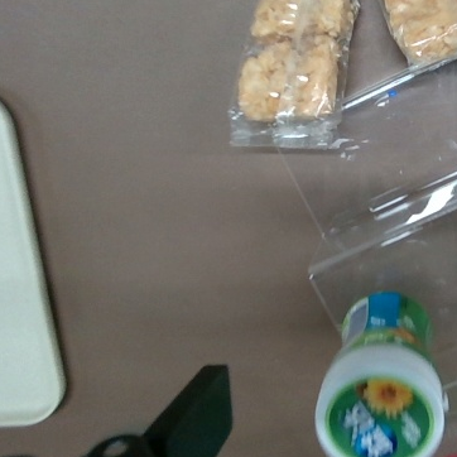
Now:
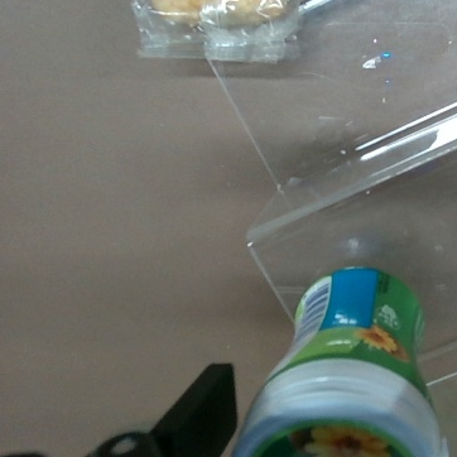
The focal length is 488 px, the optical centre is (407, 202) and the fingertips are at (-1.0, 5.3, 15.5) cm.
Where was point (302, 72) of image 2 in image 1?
[340, 152]
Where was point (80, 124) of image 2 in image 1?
[178, 188]
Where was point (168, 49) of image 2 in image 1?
[250, 140]
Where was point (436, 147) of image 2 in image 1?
[440, 208]
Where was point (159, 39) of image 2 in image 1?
[244, 133]
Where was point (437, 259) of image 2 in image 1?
[442, 286]
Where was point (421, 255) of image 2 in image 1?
[429, 283]
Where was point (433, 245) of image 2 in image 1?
[438, 277]
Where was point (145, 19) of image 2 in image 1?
[236, 120]
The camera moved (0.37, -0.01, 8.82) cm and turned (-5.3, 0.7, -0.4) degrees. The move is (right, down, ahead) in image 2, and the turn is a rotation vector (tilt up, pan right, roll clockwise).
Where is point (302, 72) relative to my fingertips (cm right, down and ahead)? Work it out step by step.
In image 1: (340, 152)
Lens distortion: small
With the camera's turn undone = (340, 152) rotated by (5.3, -0.7, 0.4) degrees = (333, 105)
Disparity in y = 105 - 72 = 33 px
Pixels from centre = 105 - 202 = -97 px
Depth = (focal length × move down - pixels from centre × move ahead) / disparity = (488 × (-0.01) - (-97) × 8.82) / 33 = (-4.88 - (-855.54)) / 33 = 850.66 / 33 = 25.8 cm
Right of the camera = (x - centre x) × depth / focal length = (302 - 407) × 25.8 / 488 = -5.6 cm
Down from the camera = (y - centre y) × depth / focal length = (72 - 202) × 25.8 / 488 = -6.9 cm
From the fingertips = (right, down, depth) - fingertips = (-5.6, -6.9, 25.8) - (-1.0, 5.3, 15.5) = (-4.6, -12.2, 10.3) cm
Would the fingertips close on that exact spot? no
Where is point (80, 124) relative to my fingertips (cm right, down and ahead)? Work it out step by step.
In image 1: (178, 188)
Lens distortion: small
With the camera's turn undone = (178, 188) rotated by (5.3, -0.7, 0.4) degrees = (169, 141)
Disparity in x = 169 - 80 = 89 px
Pixels from centre = 169 - 407 = -238 px
Depth = (focal length × move right - pixels from centre × move ahead) / disparity = (488 × 0.37 - (-238) × 8.82) / 89 = (180.56 - (-2099.16)) / 89 = 2279.72 / 89 = 25.6 cm
Right of the camera ≈ -17.4 cm
Down from the camera ≈ -4.2 cm
From the fingertips = (right, down, depth) - fingertips = (-17.4, -4.2, 25.6) - (-1.0, 5.3, 15.5) = (-16.4, -9.5, 10.1) cm
Would the fingertips close on that exact spot? no
